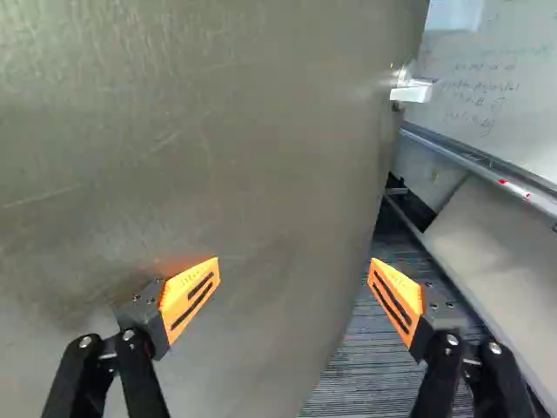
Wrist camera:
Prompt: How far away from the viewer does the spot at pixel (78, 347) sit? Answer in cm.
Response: Estimated at 9.5 cm.

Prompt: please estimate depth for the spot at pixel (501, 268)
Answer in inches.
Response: It's roughly 36.8 in from the lens.

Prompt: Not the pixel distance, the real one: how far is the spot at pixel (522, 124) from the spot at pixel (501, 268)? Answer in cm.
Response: Around 62.7 cm, point to point.

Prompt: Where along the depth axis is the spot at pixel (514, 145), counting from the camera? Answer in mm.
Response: 752 mm, roughly.

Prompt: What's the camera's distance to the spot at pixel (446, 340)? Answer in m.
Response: Somewhere near 0.102 m.

